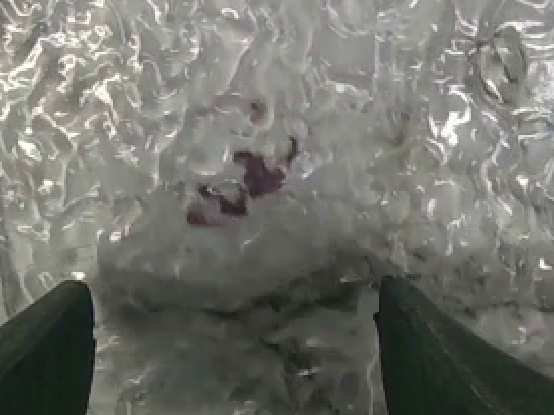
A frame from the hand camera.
Q1. Judging by depth only, is the point at (160, 111) nearer to the viewer than the point at (29, 375)? Return a boolean.
A1. false

Q2. What depth would a depth sensor at the camera report for the point at (466, 127)? Reply in plain English.
A2. The distance between the lens and the point at (466, 127) is 142 mm.

Q3. How far does the point at (391, 325) lie from the point of view of this shot? Reply in plain English.
A3. The distance between the lens and the point at (391, 325) is 132 mm.

Q4. how far away is the point at (87, 192) from the camera in this shot
Reply in plain English.
A4. The distance from the camera to the point at (87, 192) is 151 mm.

Q5. How far back from the lens is the point at (498, 31)? Reply in plain English.
A5. From the lens, the point at (498, 31) is about 136 mm away.

Q6. Estimate, in the real 3D scene, the distance from the point at (466, 127) to the point at (160, 111). Reply in plain English.
A6. The distance from the point at (466, 127) to the point at (160, 111) is 55 mm.

Q7. From the point at (29, 375), how far is the point at (391, 325)? Reply in plain English.
A7. The actual distance between the point at (29, 375) and the point at (391, 325) is close to 58 mm.

